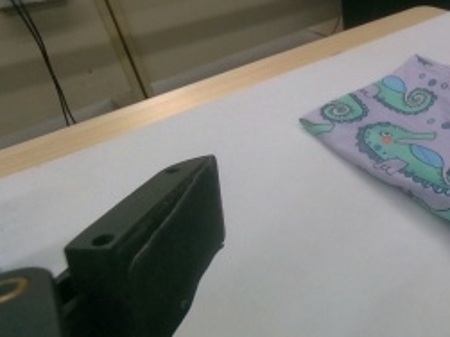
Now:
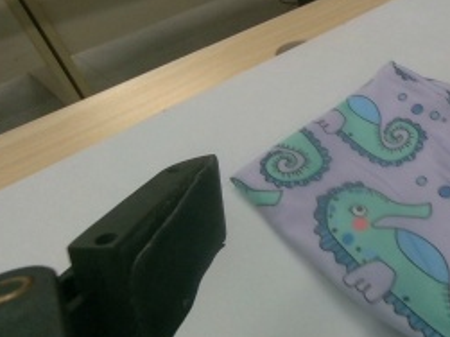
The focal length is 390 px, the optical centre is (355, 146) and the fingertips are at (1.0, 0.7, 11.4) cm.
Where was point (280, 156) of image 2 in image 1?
[334, 106]
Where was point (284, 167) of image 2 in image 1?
[336, 112]
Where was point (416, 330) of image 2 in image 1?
[417, 182]
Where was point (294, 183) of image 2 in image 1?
[343, 121]
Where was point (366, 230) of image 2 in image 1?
[391, 144]
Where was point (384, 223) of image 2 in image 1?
[403, 141]
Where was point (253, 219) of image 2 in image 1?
[312, 141]
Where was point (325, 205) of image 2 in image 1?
[363, 131]
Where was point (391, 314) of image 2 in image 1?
[402, 177]
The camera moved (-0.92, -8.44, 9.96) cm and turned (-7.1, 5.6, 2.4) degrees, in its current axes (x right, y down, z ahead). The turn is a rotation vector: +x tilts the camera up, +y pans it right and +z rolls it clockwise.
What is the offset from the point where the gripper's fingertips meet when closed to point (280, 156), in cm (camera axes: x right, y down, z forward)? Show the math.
Match in image 1: (334, 106)
Lens distortion: small
With the camera's turn undone = (334, 106) rotated by (7.1, -5.6, -2.4) degrees = (292, 57)
Disparity in y = 57 − 156 = -99 px
Pixels from centre = 57 − 146 = -89 px
Depth = (focal length × move down − pixels from centre × move ahead) ÷ disparity = (390 × (-8.44) − (-89) × 9.96) ÷ (-99) = (-3291.6 − (-886.44)) ÷ (-99) = -2405.16 ÷ (-99) = 24.3 cm
Right of the camera = (x − centre x) × depth ÷ focal length = (280 − 355) × 24.3 ÷ 390 = -4.7 cm
Down from the camera = (y − centre y) × depth ÷ focal length = (156 − 146) × 24.3 ÷ 390 = 0.6 cm
From the fingertips = (right, down, depth) − fingertips = (-4.7, 0.6, 24.3) − (1.0, 0.7, 11.4) = (-5.7, -0.1, 12.9) cm
Between the fingers? no
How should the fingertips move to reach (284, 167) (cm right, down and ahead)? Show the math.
Match in image 1: (336, 112)
Lens distortion: small
With the camera's turn undone = (336, 112) rotated by (7.1, -5.6, -2.4) degrees = (294, 64)
Disparity in y = 64 − 167 = -103 px
Pixels from centre = 64 − 146 = -82 px
Depth = (focal length × move down − pixels from centre × move ahead) ÷ disparity = (390 × (-8.44) − (-82) × 9.96) ÷ (-103) = (-3291.6 − (-816.72)) ÷ (-103) = -2474.88 ÷ (-103) = 24.0 cm
Right of the camera = (x − centre x) × depth ÷ focal length = (284 − 355) × 24.0 ÷ 390 = -4.4 cm
Down from the camera = (y − centre y) × depth ÷ focal length = (167 − 146) × 24.0 ÷ 390 = 1.3 cm
From the fingertips = (right, down, depth) − fingertips = (-4.4, 1.3, 24.0) − (1.0, 0.7, 11.4) = (-5.4, 0.6, 12.6) cm
Between the fingers? no
